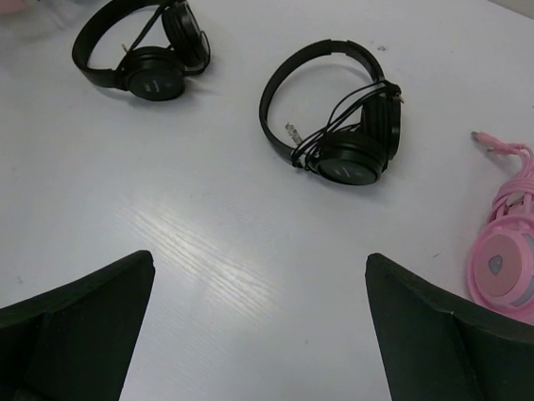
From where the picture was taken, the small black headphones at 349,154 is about 35.2 cm away.
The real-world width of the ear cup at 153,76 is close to 6.5 cm.
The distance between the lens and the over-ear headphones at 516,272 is 29.4 cm.
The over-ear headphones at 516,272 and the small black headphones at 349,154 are 17.0 cm apart.
